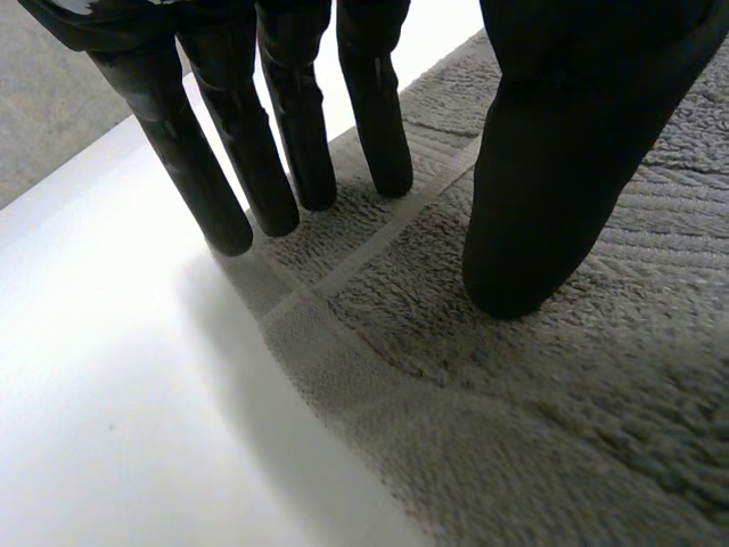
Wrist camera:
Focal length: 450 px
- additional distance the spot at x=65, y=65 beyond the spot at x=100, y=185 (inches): 3.9
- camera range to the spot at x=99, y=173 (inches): 15.1
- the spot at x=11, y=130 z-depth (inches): 17.7
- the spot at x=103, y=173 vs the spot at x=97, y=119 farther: spot at x=97, y=119
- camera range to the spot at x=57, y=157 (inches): 18.9
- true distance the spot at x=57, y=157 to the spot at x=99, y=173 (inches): 5.7
